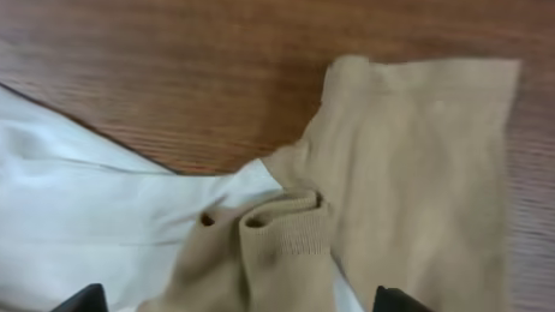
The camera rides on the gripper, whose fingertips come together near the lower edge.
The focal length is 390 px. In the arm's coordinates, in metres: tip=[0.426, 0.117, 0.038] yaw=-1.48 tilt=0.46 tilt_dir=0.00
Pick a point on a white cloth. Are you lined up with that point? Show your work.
White cloth: at (22, 211)
Going straight down, the gripper lands at: (244, 263)
Gap right in the picture ≈ -0.081 m
Gap up in the picture ≈ 0.017 m
Picture right, in the arm's axes = (cos(yaw), sin(yaw)) = (cos(-1.48), sin(-1.48)) = (0.091, -0.996)
Picture up, in the arm's axes = (-sin(yaw), cos(yaw)) = (0.996, 0.091)
Move = gap right × picture right + gap up × picture up = -0.081 × (0.091, -0.996) + 0.017 × (0.996, 0.091) = (0.010, 0.082) m
New position = tip + move = (0.426, 0.117) + (0.010, 0.082) = (0.436, 0.199) m
Length of the move = √(0.010² + 0.082²) = 0.083 m
Lined up (within 0.02 m)? 0.083 ≥ 0.02, so no
